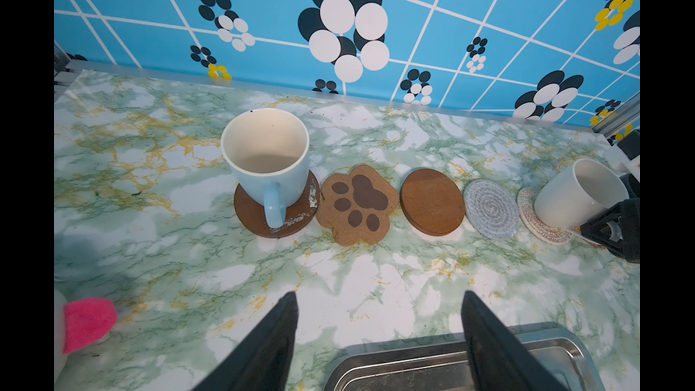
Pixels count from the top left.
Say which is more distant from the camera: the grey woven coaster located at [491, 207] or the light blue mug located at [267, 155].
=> the grey woven coaster
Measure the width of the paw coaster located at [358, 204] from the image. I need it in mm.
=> 123 mm
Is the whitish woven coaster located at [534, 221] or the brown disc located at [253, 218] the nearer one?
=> the brown disc
